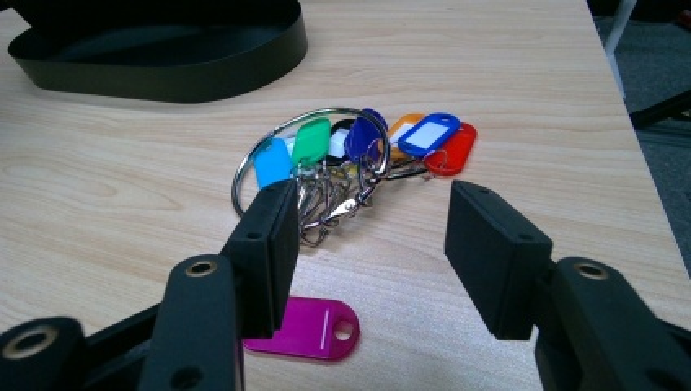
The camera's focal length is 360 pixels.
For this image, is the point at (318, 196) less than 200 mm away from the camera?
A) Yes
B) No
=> A) Yes
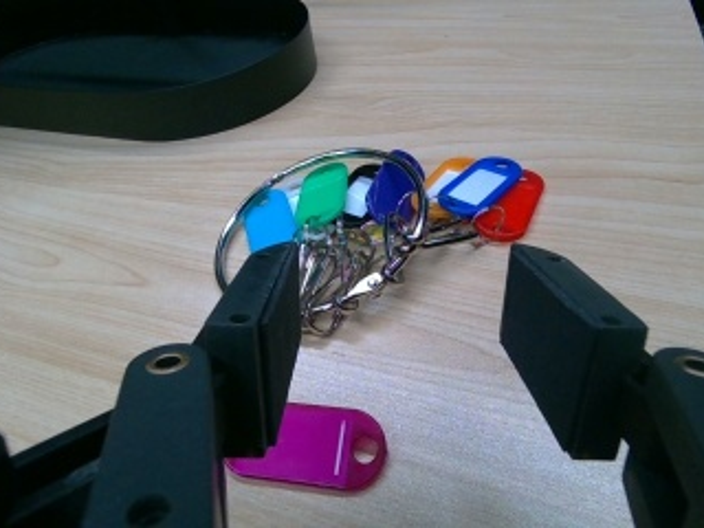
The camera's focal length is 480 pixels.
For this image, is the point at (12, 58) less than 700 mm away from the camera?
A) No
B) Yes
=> B) Yes
